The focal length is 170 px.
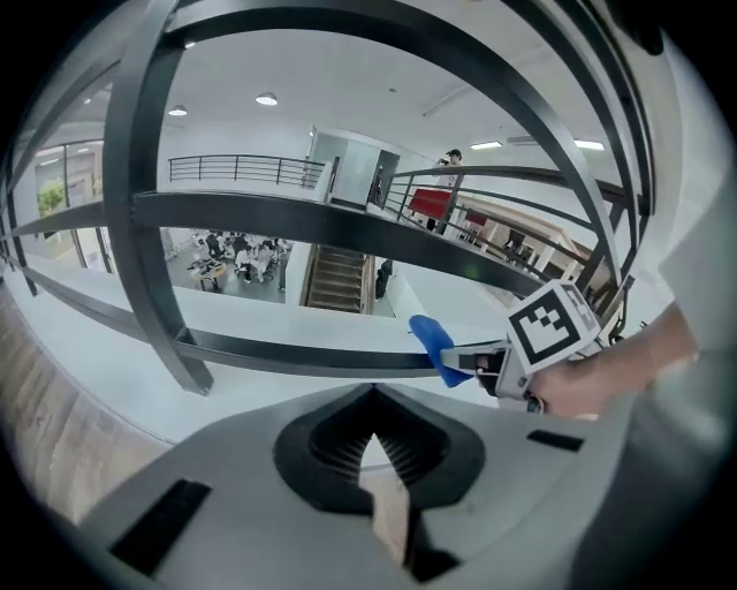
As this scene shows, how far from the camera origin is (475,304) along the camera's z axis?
42.81 inches

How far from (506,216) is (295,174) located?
19.973ft

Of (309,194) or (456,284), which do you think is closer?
(456,284)

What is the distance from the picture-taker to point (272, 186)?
4655mm

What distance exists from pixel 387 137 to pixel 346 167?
2.278m

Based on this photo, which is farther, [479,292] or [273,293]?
[273,293]

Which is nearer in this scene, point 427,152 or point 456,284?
point 456,284

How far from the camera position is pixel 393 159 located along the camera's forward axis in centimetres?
621.3

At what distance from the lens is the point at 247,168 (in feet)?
13.705

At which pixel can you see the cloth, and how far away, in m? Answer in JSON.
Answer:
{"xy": [432, 345], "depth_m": 0.273}

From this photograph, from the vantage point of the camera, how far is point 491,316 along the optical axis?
94.7 cm

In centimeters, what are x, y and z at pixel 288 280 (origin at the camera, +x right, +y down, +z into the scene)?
(-111.9, -19.9, 219.6)

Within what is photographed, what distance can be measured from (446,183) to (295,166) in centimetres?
471.0

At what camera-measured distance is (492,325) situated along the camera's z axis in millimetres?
932

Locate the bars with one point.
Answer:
(347,225)

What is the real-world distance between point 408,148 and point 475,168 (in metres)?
4.975

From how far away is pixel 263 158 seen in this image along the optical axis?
4184mm

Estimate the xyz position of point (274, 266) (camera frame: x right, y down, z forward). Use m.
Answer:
(-3.212, -0.947, 5.269)

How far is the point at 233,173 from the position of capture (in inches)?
161.36
